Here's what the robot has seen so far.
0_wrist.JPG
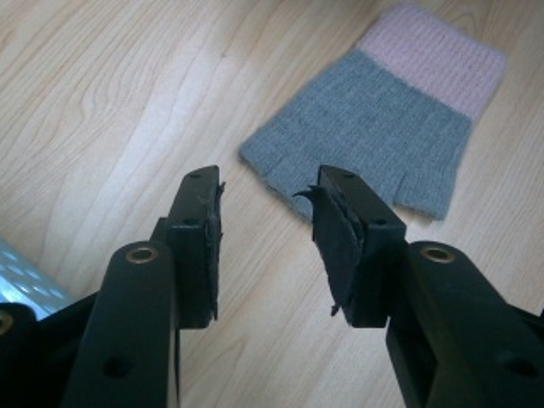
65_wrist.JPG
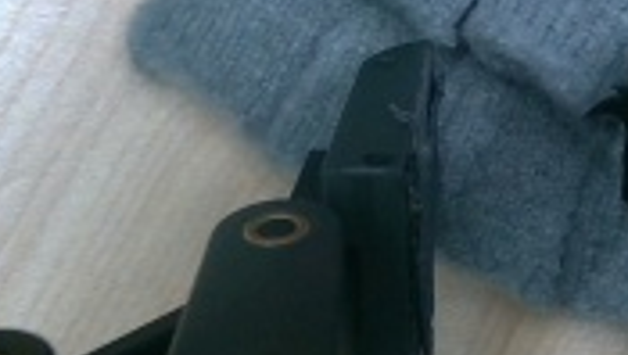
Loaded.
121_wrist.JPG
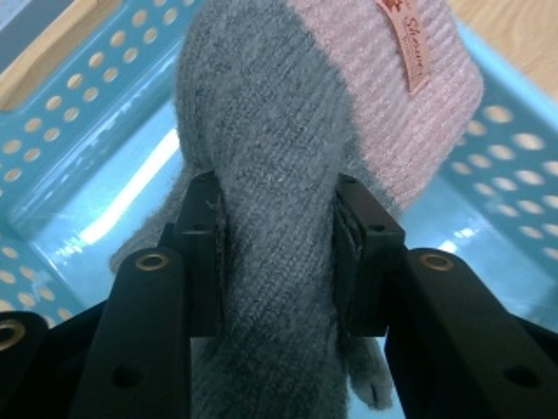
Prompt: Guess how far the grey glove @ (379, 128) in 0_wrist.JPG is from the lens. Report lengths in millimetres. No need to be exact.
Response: 231 millimetres

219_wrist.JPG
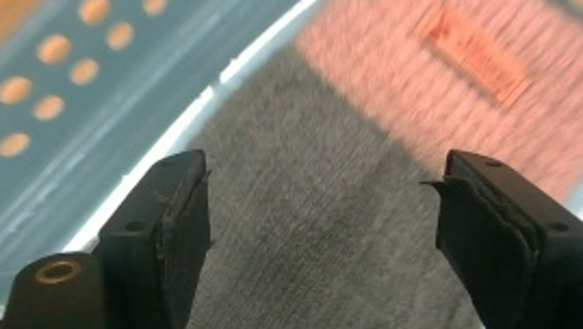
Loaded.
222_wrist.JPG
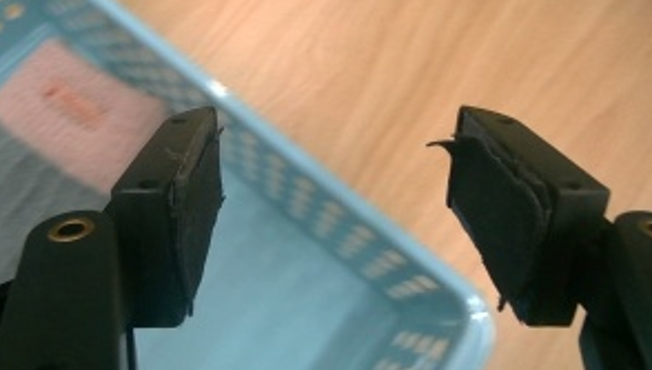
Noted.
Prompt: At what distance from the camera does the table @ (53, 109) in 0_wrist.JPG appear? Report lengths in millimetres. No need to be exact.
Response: 210 millimetres

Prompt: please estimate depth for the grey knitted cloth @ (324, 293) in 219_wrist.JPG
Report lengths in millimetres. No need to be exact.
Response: 141 millimetres

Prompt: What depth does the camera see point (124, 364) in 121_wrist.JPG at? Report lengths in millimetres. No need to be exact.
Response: 50 millimetres

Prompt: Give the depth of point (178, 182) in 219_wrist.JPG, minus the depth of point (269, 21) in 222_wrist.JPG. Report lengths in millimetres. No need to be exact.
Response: -202 millimetres

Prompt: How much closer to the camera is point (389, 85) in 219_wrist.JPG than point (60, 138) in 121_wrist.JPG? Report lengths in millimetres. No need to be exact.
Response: 48 millimetres

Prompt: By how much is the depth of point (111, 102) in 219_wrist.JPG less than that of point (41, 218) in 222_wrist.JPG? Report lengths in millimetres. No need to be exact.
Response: 59 millimetres

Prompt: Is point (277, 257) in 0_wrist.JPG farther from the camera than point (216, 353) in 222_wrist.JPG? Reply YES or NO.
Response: NO

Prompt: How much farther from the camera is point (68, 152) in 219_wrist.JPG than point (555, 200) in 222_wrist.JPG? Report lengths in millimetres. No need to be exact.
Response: 82 millimetres

